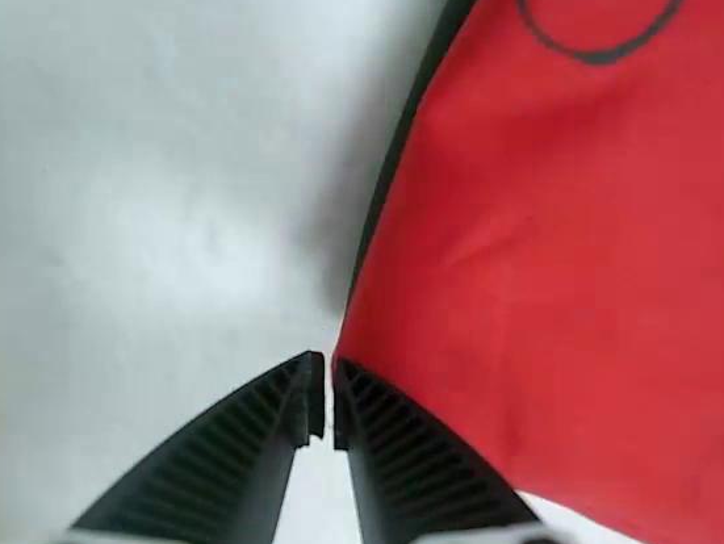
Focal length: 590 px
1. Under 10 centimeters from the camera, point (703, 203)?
No.
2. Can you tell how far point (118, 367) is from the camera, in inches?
Close to 7 inches.
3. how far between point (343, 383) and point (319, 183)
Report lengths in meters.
approx 0.05 meters
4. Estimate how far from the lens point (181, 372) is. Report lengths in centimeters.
About 17 centimeters from the camera.
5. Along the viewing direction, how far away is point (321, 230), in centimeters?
Maybe 15 centimeters.
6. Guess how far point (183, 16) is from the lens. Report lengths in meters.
0.13 meters or so.
